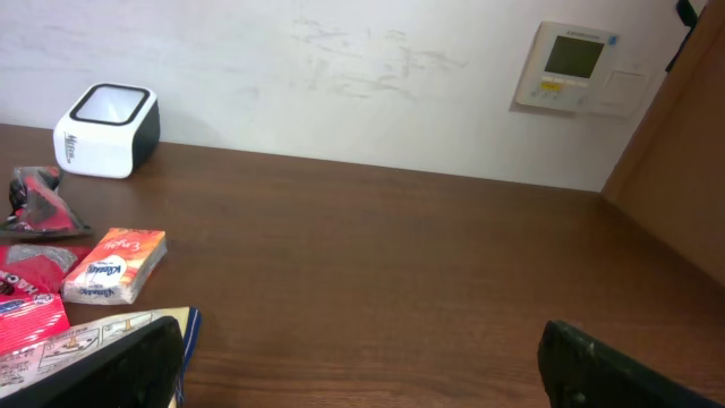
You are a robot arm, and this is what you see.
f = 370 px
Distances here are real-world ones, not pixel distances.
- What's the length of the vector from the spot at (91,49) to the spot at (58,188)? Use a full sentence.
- The Euclidean distance from the spot at (91,49) to the spot at (58,188) measures 22.3 centimetres.
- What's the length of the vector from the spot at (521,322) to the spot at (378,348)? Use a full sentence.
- The Euclidean distance from the spot at (521,322) to the spot at (378,348) measures 15.5 centimetres.
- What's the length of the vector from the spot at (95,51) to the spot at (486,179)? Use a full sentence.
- The Euclidean distance from the spot at (95,51) to the spot at (486,179) measures 65.7 centimetres.
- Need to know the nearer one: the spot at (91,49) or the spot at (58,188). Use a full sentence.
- Comparing how far the spot at (91,49) and the spot at (58,188) are from the camera, the nearer is the spot at (58,188).
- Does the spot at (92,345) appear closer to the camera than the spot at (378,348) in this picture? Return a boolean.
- True
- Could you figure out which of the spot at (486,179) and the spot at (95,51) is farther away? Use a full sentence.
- Checking the spot at (486,179) against the spot at (95,51), the farther from the camera turns out to be the spot at (486,179).
